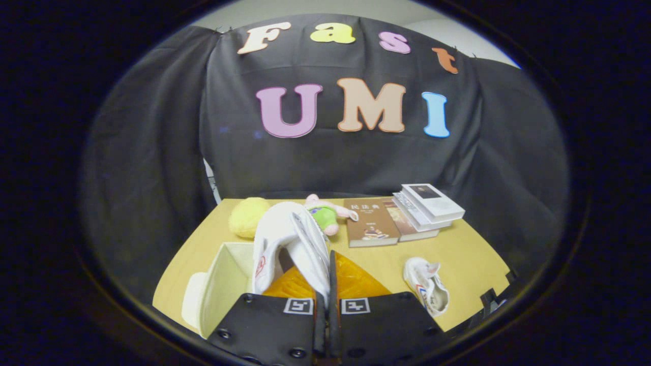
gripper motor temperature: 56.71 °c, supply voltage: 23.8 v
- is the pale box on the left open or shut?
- it's open at the top.
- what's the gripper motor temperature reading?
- 56.71 °c
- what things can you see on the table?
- books, shoes, plush toys and an open box
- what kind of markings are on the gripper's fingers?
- there are black and white square tags on them.
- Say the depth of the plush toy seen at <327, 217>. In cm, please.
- 50.9 cm
